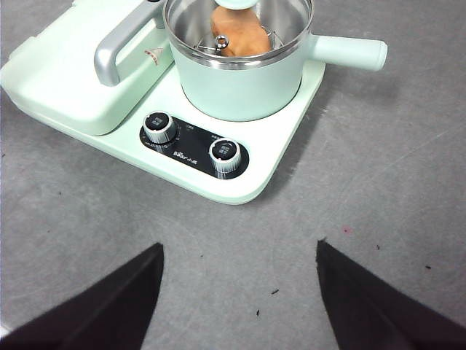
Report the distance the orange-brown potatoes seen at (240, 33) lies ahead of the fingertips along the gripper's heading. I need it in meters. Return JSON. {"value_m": 0.272}
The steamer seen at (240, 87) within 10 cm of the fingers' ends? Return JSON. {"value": false}
